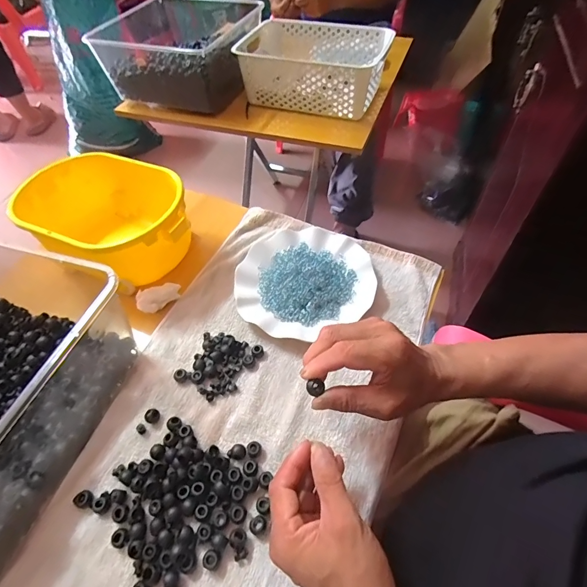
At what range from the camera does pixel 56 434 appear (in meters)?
0.371

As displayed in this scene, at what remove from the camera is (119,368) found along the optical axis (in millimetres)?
417

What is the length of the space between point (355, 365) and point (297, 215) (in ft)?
4.275

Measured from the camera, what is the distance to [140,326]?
0.595m

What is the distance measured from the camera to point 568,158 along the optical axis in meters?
0.570

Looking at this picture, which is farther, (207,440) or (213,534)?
(207,440)

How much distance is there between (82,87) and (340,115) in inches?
43.77

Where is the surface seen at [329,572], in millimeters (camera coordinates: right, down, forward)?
(25, 193, 254)

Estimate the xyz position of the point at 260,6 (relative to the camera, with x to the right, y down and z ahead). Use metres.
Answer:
(-0.073, -0.646, 0.814)

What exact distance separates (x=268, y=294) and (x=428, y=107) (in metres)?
1.240

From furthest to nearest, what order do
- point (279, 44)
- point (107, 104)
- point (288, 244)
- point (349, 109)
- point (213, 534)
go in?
point (107, 104) → point (279, 44) → point (349, 109) → point (288, 244) → point (213, 534)

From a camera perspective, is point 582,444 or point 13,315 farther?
point 13,315

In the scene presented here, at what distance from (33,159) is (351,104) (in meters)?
1.881

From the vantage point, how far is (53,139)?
75.12 inches

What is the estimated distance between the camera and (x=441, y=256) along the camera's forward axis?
4.102ft

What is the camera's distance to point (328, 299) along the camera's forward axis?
0.467m

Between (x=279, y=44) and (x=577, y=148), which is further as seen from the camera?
(x=279, y=44)

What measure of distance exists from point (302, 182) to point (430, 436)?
1185 mm

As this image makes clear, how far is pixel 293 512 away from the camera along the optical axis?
284 millimetres

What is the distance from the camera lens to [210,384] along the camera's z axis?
0.422 metres

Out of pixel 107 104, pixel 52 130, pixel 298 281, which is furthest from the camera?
pixel 52 130

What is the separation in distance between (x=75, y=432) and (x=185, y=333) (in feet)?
0.508

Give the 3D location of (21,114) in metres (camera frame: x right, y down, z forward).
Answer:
(-1.320, -0.870, 1.765)
